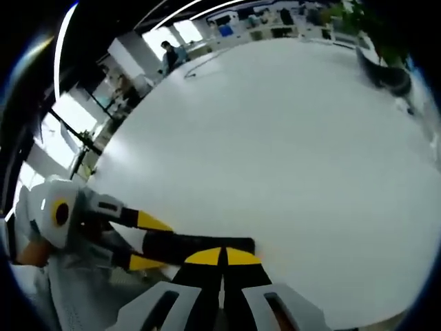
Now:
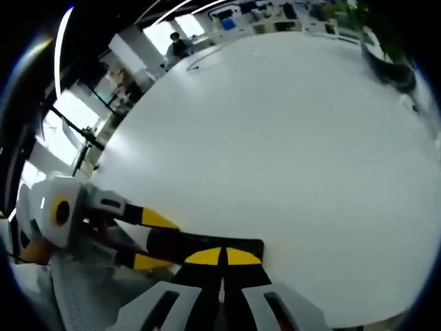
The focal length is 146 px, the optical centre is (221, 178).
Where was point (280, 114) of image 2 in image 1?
[273, 119]
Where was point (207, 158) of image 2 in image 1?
[202, 163]
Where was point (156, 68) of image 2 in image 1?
[154, 74]
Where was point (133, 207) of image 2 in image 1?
[129, 210]
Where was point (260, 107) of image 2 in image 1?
[254, 113]
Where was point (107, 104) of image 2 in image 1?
[105, 109]
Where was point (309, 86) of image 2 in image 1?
[303, 91]
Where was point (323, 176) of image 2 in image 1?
[316, 178]
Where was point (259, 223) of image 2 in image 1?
[252, 225]
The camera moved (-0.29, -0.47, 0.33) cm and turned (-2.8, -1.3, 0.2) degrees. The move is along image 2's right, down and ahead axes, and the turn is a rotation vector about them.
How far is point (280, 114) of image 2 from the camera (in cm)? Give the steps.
In image 1: (273, 119)
Lens distortion: too large to triangulate
Depth by eye ≈ 18.8 cm
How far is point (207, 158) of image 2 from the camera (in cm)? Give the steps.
In image 1: (202, 163)
Lens distortion: small
With the camera's turn undone = (202, 163) rotated by (2.8, 1.3, -0.2) degrees = (205, 156)
Disparity in x = 205 - 207 = -2 px, too small to triangulate
Depth by eye ≈ 20.8 cm
